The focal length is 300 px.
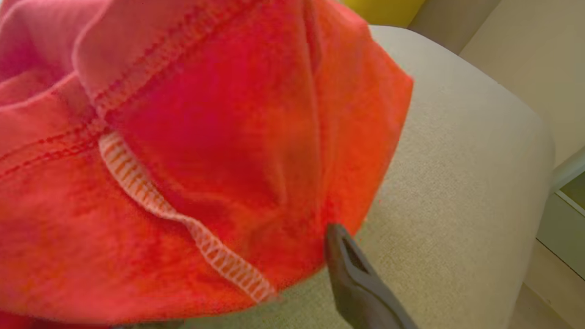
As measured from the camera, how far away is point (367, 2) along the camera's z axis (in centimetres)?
83.3

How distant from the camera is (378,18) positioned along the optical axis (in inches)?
33.52

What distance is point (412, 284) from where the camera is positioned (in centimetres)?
17.4

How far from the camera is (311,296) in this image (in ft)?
0.497

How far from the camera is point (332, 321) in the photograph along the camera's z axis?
5.78 inches

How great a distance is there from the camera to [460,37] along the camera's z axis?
95.6cm

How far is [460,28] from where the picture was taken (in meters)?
0.948

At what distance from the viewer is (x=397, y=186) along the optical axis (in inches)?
9.22

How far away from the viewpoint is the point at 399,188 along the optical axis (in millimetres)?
233

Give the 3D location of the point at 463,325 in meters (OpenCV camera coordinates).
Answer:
(0.095, 0.090, 0.170)
